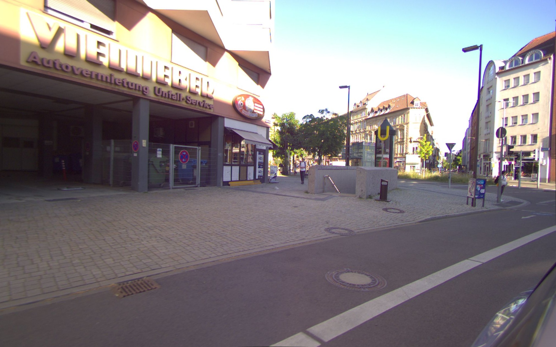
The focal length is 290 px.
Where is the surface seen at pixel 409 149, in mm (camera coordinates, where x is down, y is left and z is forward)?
(-4602, -31913, 67761)

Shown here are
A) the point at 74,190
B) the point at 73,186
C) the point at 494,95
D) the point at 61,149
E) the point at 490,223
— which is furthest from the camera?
the point at 494,95

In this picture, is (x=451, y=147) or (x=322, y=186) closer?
(x=322, y=186)

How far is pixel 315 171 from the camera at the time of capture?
13912mm

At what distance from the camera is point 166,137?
16973 mm

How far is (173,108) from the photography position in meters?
13.9

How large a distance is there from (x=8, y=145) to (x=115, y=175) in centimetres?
1168

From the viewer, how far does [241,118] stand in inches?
641

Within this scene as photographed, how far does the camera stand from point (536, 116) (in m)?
42.1

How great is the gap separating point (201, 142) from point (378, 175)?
9.33 meters

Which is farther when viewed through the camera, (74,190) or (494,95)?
(494,95)

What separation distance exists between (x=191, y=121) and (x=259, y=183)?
16.6 ft

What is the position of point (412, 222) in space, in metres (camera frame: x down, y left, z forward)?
(1.54, -4.25, 8.83)

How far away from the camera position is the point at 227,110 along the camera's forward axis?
599 inches

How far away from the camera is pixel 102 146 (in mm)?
12858

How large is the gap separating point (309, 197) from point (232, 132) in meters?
5.91

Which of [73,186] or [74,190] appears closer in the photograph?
[74,190]

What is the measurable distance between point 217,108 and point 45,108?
9.18 metres

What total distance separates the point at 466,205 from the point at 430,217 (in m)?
4.18

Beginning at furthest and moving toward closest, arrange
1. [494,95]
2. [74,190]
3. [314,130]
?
[494,95] > [314,130] > [74,190]

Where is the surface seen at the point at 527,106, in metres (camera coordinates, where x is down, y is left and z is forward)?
(-9.24, -37.90, 43.10)

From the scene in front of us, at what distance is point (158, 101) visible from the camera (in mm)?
12355

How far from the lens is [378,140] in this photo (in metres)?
23.5
